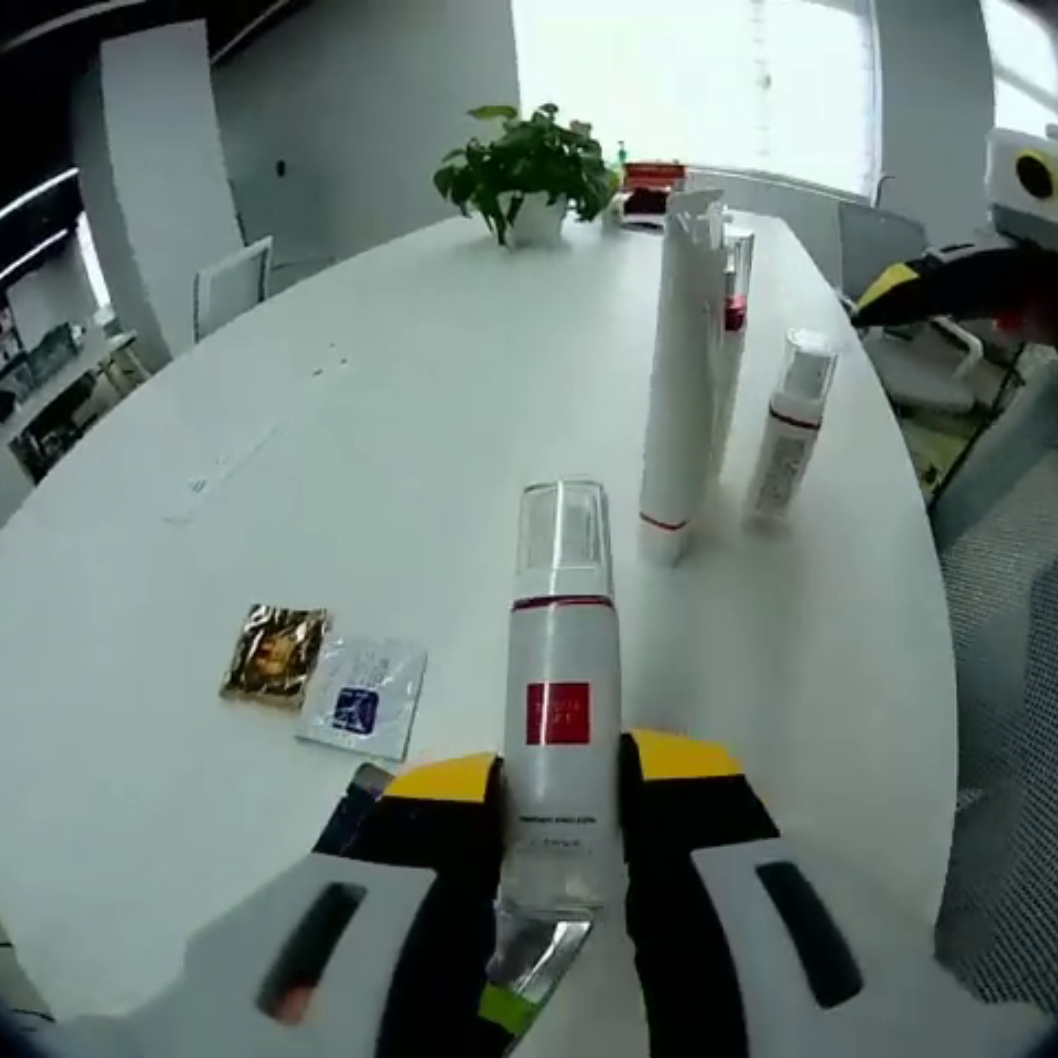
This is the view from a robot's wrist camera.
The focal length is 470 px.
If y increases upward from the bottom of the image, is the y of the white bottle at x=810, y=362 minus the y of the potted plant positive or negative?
negative

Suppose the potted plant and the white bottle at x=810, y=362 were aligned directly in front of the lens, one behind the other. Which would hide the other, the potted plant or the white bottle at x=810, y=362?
the white bottle

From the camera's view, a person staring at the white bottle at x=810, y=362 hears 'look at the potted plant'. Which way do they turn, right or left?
left

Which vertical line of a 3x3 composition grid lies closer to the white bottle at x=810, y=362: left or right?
right

